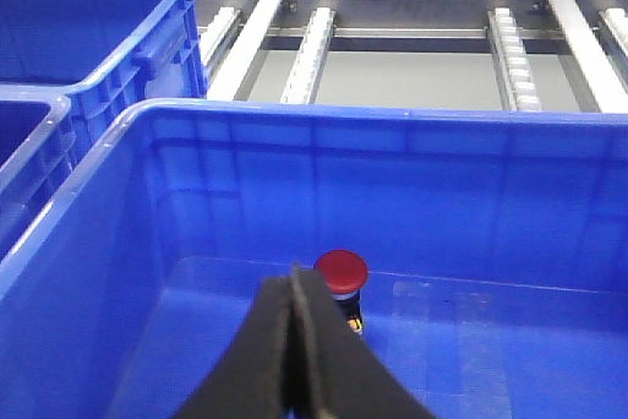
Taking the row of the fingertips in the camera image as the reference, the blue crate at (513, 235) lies above it.
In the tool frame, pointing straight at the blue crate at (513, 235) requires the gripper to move down.
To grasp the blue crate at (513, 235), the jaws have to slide right.
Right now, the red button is 31 cm from the gripper tips.
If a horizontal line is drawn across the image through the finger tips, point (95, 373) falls below it.
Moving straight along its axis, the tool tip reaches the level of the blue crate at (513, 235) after 31 cm.
